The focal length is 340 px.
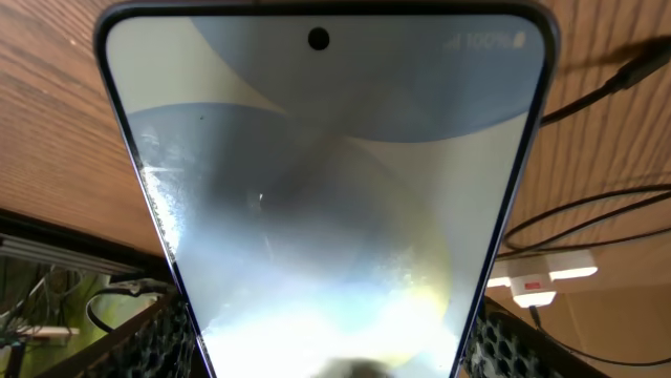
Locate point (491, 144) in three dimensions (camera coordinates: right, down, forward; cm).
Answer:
(3.0, -0.9, 6.6)

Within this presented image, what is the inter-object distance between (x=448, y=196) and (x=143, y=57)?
0.211 ft

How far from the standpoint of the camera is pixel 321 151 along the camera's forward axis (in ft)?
0.224

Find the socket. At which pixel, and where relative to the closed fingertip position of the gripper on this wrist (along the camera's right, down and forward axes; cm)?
(535, 282), offset (25.4, 8.5, 33.5)

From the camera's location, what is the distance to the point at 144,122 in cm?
6.6

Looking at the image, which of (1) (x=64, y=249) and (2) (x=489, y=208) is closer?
(2) (x=489, y=208)

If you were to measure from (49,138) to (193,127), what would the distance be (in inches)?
7.23

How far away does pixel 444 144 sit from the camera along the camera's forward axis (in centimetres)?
6.6

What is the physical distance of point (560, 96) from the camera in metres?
0.175

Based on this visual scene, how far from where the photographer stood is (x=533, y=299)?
0.440 meters

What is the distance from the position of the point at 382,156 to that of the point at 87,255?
0.378 meters

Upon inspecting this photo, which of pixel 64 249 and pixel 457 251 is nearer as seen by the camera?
pixel 457 251

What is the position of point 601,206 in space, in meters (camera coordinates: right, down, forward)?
(0.242, 0.015, 0.308)

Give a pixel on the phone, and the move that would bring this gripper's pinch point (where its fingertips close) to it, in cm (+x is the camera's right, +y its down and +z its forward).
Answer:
(326, 189), offset (-0.1, -3.4, -2.3)

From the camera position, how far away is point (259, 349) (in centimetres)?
9.8

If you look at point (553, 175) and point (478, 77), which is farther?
point (553, 175)

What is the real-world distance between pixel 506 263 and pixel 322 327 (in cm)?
44.7

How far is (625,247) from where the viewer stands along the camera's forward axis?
1.420 ft

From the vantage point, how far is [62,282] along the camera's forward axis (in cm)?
107.6
